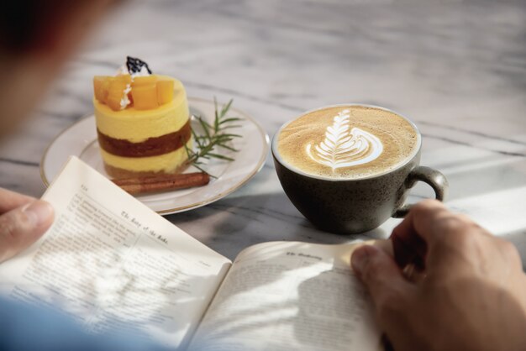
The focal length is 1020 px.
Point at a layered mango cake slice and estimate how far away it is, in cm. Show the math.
Position in the image: (141, 122)
Opposite edges: (128, 57), (155, 174)
Size in pixels = sqrt((155 - 128)^2 + (174 - 57)^2) = 120 px
Real size ≈ 9.0 cm
Distance from the camera = focal length * real size / size in pixels = 1020 * 9.0 / 120 = 76.5 cm
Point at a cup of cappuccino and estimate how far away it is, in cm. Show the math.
Position in the image: (351, 166)
Opposite edges: (274, 159), (444, 176)
Size in pixels = sqrt((444 - 274)^2 + (176 - 159)^2) = 171 px
Real size ≈ 11.3 cm
Distance from the camera = focal length * real size / size in pixels = 1020 * 11.3 / 171 = 67.4 cm
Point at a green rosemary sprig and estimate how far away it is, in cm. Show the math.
Position in the image: (213, 138)
Opposite edges: (196, 167), (233, 100)
Size in pixels = sqrt((233 - 196)^2 + (167 - 100)^2) = 77 px
Real size ≈ 6.1 cm
Distance from the camera = focal length * real size / size in pixels = 1020 * 6.1 / 77 = 80.8 cm
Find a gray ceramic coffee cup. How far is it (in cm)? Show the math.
Position in the image: (356, 193)
Opposite edges: (287, 195), (447, 185)
Size in pixels = sqrt((447 - 287)^2 + (195 - 185)^2) = 160 px
Real size ≈ 10.5 cm
Distance from the camera = focal length * real size / size in pixels = 1020 * 10.5 / 160 = 66.9 cm
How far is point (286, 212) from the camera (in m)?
0.74
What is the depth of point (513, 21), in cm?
100.3
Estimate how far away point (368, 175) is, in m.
0.66
